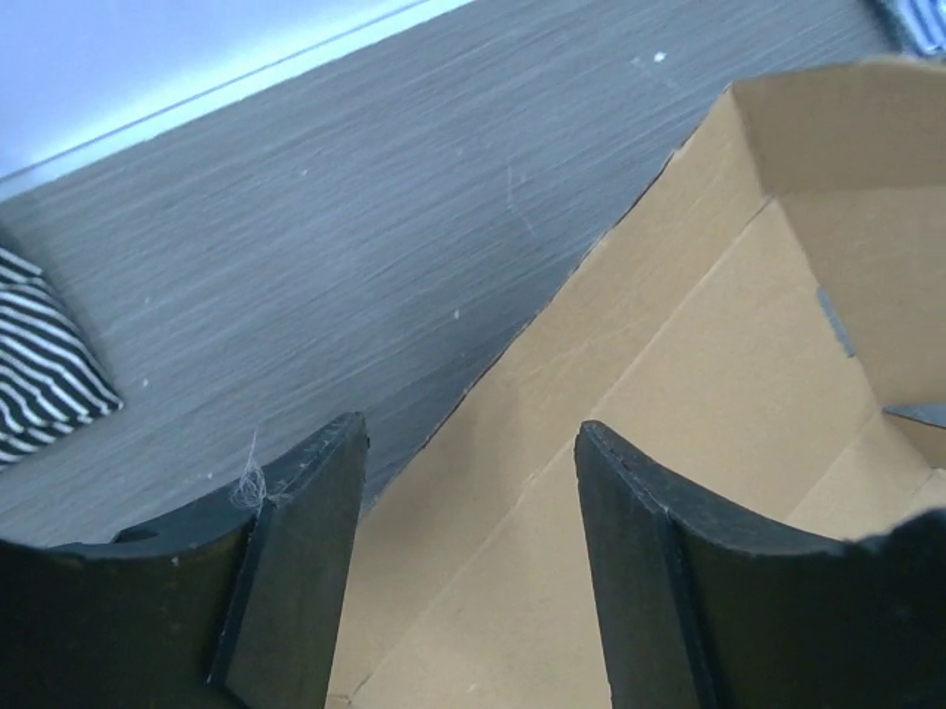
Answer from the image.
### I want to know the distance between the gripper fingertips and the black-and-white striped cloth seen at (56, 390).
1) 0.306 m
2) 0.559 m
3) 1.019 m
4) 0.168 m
1

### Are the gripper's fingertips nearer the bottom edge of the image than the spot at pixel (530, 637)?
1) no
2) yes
1

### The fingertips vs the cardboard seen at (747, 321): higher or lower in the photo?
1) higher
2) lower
2

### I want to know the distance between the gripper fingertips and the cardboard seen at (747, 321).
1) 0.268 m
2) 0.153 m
2

